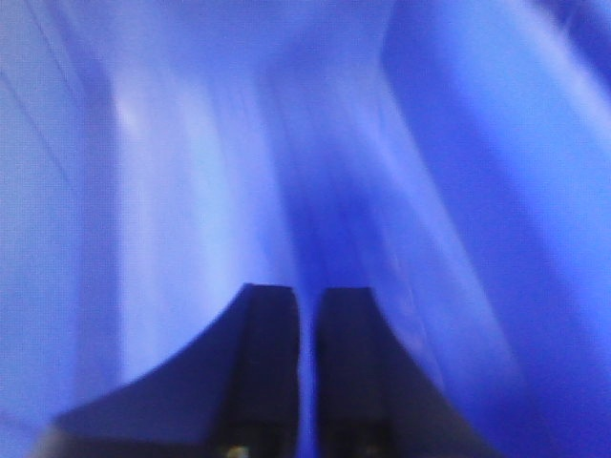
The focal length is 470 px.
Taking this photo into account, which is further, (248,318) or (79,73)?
(79,73)

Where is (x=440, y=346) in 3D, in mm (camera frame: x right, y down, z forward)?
(108, 101, 346)

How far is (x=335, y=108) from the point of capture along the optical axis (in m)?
0.468

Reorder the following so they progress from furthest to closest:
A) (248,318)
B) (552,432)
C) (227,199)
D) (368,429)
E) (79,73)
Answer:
(79,73) → (227,199) → (552,432) → (248,318) → (368,429)

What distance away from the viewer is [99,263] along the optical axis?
36.7cm

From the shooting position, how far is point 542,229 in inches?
11.73

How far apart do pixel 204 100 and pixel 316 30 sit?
0.128 m

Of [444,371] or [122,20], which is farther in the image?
[122,20]

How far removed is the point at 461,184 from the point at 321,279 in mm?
136

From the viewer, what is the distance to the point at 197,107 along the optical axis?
1.498 feet

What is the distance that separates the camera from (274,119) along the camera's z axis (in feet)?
1.494

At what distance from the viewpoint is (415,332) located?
0.352 meters

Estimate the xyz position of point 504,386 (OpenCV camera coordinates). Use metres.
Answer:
(0.147, 0.125, 0.331)

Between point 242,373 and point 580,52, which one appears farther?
point 580,52

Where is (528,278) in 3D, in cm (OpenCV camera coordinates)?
(15.7, 4.7, 31.7)

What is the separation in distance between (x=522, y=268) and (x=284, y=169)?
0.208m

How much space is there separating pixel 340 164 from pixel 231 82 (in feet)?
0.470

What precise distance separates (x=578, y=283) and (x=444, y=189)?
0.477 ft

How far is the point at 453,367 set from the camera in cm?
33.9

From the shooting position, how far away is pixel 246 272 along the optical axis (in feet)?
1.216

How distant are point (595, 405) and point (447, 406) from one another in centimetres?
26.8

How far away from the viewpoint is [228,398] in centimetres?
6.9

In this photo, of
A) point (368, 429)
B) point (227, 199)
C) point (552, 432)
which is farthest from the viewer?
point (227, 199)
